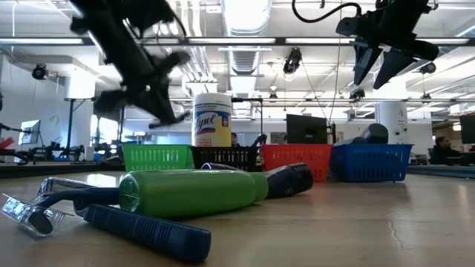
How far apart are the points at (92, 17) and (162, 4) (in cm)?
10.8
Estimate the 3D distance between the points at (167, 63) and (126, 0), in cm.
12.0
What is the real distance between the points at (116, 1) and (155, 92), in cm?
16.3
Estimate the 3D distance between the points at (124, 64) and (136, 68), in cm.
1.9
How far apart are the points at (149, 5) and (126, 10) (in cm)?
3.6
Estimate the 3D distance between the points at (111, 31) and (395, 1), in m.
0.45
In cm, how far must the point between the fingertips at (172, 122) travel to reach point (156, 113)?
3.2
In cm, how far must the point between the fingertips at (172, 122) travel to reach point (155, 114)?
3.3
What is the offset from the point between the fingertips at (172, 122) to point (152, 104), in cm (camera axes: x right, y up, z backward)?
-3.0, 2.9, 1.9
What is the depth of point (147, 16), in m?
0.39
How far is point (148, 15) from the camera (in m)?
0.39
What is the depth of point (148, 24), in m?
0.40
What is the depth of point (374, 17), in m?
0.42
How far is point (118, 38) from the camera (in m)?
0.38
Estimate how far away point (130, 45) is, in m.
0.39
